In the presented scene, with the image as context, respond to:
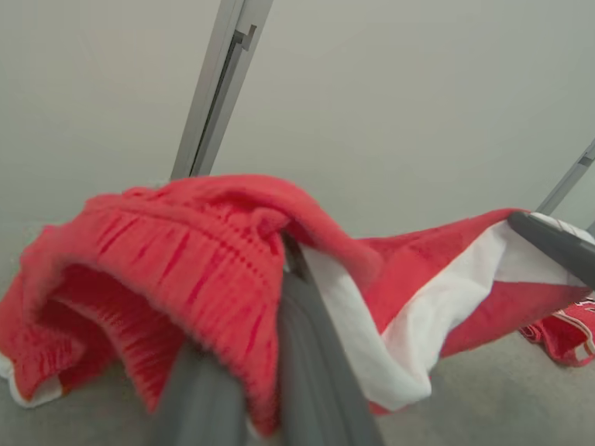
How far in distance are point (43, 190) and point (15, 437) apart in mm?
460

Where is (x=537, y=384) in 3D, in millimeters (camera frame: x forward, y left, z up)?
(331, -198, -133)

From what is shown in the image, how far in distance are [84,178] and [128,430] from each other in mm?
454

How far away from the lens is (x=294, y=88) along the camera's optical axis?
1.896ft

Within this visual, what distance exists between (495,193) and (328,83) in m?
0.63

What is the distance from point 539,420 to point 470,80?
60.6cm

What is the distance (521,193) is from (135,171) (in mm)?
954

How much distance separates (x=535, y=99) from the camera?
0.82 metres

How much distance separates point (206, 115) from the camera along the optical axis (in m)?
0.55

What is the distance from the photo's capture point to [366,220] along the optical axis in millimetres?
860

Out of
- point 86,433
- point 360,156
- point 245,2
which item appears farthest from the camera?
point 360,156

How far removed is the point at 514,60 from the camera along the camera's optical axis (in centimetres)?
72.6

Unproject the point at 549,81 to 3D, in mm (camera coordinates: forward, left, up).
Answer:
(795, -524, 294)

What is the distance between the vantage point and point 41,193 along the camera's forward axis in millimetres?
515

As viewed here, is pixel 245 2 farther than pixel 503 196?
No

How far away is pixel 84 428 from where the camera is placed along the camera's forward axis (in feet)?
0.54

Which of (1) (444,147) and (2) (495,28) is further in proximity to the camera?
(1) (444,147)

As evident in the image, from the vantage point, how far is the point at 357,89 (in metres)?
0.62

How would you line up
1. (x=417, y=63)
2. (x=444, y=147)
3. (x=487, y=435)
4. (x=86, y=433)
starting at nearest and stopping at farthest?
(x=86, y=433)
(x=487, y=435)
(x=417, y=63)
(x=444, y=147)

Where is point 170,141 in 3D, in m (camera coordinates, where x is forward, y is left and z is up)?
(0.546, 0.190, 0.122)

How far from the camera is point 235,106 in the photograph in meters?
0.56

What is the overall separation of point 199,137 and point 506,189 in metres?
0.81

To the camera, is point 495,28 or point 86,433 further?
point 495,28
